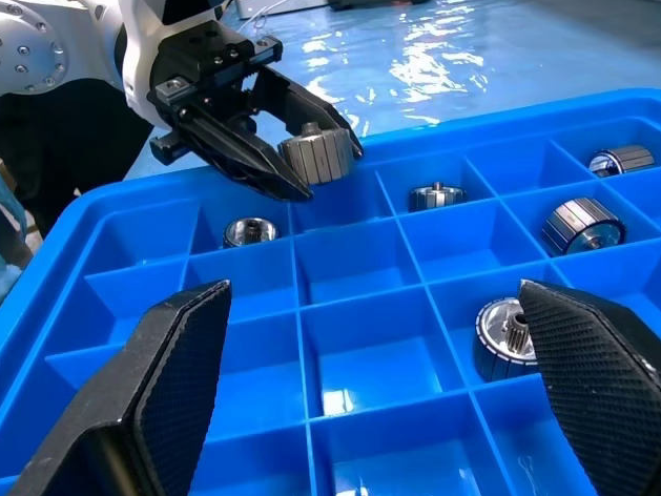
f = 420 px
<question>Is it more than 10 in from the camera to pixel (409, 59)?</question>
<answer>yes</answer>
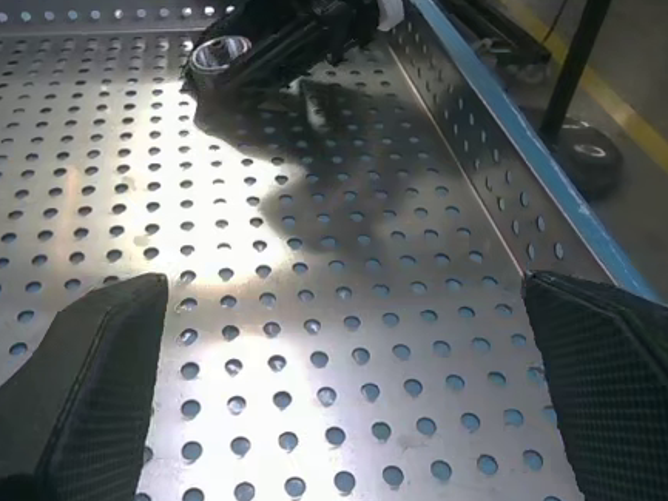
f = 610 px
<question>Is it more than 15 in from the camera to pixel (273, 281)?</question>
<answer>no</answer>
